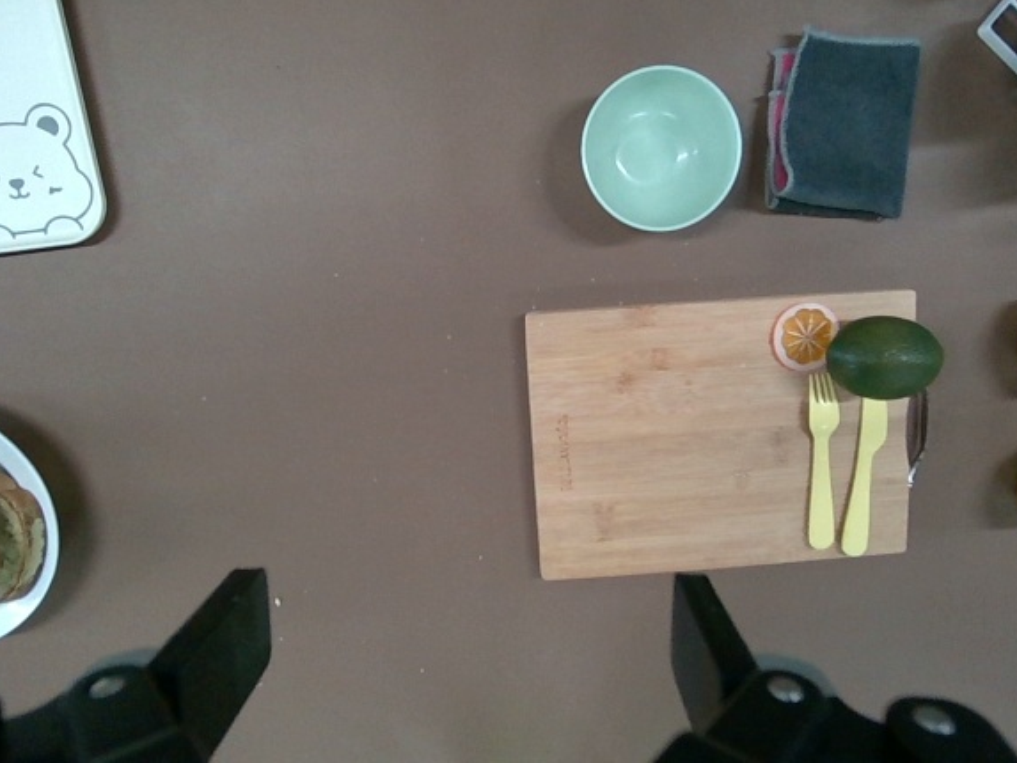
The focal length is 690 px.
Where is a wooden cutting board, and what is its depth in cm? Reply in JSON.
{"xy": [670, 433], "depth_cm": 58.4}
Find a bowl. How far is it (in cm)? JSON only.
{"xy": [662, 141], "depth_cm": 54.1}
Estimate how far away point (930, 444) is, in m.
0.603
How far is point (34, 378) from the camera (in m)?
0.580
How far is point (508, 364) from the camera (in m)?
0.585
